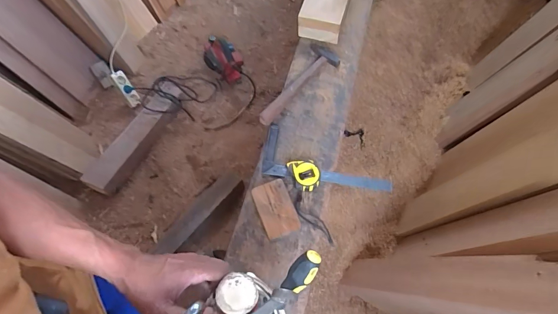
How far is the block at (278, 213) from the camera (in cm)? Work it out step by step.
Opposite edges: (266, 182), (286, 236)
Physical span ≈ 12.3 cm
Span in pixels = √((286 − 266)² + (236 − 182)²) = 58 px
Focal length ≈ 340 px
Distance = focal length × physical span ÷ span in pixels = 340 × 12.3 ÷ 58 = 72.1 cm
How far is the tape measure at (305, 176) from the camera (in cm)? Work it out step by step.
Opposite edges: (289, 171), (320, 171)
Physical span ≈ 7.0 cm
Span in pixels = 320 − 289 = 31 px
Distance = focal length × physical span ÷ span in pixels = 340 × 7.0 ÷ 31 = 76.8 cm
